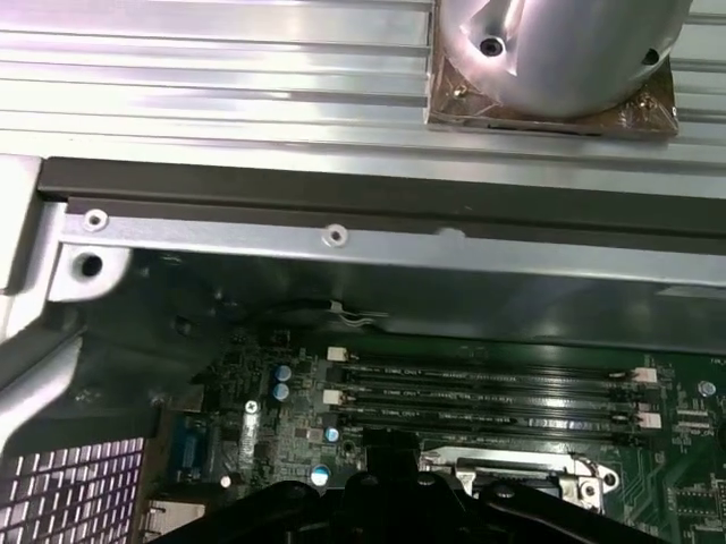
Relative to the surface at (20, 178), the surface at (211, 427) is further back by 5 inches.
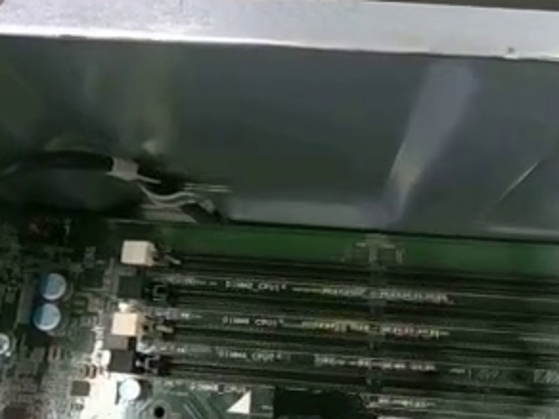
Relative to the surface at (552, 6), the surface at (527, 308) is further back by 5 inches.
